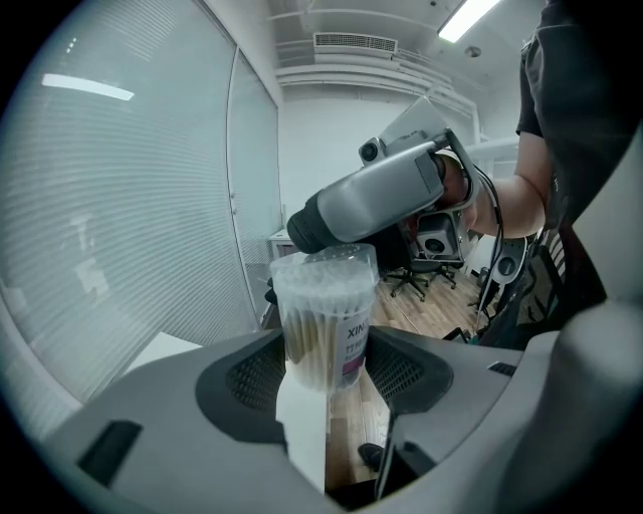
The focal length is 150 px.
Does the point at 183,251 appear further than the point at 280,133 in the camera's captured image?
No

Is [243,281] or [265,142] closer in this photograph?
[243,281]

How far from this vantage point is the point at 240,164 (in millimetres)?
879

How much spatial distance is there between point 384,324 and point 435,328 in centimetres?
51.4

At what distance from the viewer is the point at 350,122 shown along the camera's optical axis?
5.254 feet

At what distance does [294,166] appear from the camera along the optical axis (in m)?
1.71

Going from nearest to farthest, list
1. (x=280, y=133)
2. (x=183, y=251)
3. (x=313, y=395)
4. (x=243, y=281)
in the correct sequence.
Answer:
1. (x=313, y=395)
2. (x=183, y=251)
3. (x=243, y=281)
4. (x=280, y=133)

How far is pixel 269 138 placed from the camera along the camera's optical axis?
1.31 meters

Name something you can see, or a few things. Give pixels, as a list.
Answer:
- clear lid [325, 264]
- tub [319, 326]

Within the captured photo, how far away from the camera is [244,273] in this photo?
3.299ft

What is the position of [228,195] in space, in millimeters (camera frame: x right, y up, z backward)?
(-572, 372, -802)

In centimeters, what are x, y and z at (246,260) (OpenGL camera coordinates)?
(-55.2, -3.3, -103.7)

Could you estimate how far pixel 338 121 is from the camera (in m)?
1.59

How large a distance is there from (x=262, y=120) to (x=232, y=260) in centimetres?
132.4

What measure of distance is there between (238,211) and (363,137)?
1848 millimetres

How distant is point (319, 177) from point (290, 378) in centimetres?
198.6

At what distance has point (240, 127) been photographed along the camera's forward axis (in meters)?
0.79

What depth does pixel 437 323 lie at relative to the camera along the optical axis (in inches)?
47.87
